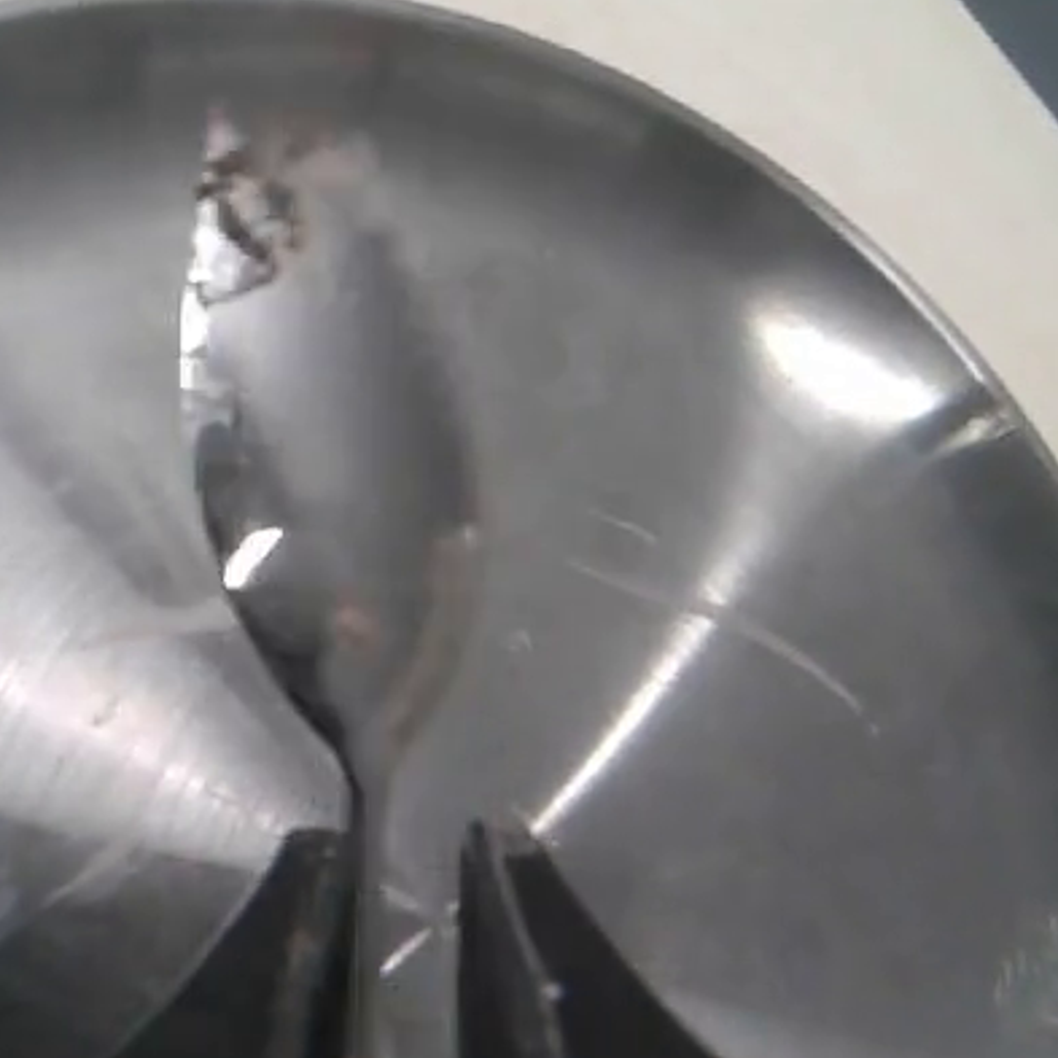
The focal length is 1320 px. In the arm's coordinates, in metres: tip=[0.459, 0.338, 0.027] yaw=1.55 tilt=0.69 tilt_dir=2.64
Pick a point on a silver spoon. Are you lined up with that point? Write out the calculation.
Silver spoon: pixel (335, 504)
Going straight down, the gripper lands at: (271, 918)
Error right in the image ≈ 0.007 m
Error up in the image ≈ 0.054 m
Image right, in the arm's axes = (cos(yaw), sin(yaw)) = (cos(1.55), sin(1.55)) = (0.021, 1.000)
Image up, in the arm's axes = (-sin(yaw), cos(yaw)) = (-1.000, 0.021)
Move = error right × image right + error up × image up = 0.007 × (0.021, 1.000) + 0.054 × (-1.000, 0.021) = (-0.054, 0.008) m
Target = tip + move = (0.459, 0.338) + (-0.054, 0.008) = (0.405, 0.346) m
Distance to move = √((-0.054)² + 0.008²) = 0.055 m
Lined up (within 0.02 m)? 0.055 ≥ 0.02, so no
